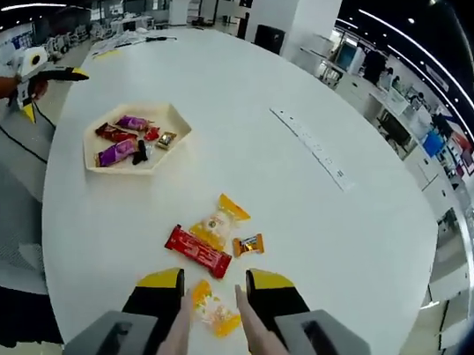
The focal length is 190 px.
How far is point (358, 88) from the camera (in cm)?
143.1
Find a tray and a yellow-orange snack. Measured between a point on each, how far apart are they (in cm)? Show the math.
Tray: pixel (165, 116), depth ≈ 37.3 cm
Yellow-orange snack: pixel (214, 229), depth ≈ 24.0 cm
Difference in the image plane ≈ 23.8 cm
Depth difference = 37.3 - 24.0 = 13.3 cm
Total distance = √(difference in the image plane² + depth difference²) = √(23.8² + 13.3²) = 27.3 cm
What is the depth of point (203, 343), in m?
0.167
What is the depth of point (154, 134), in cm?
32.5
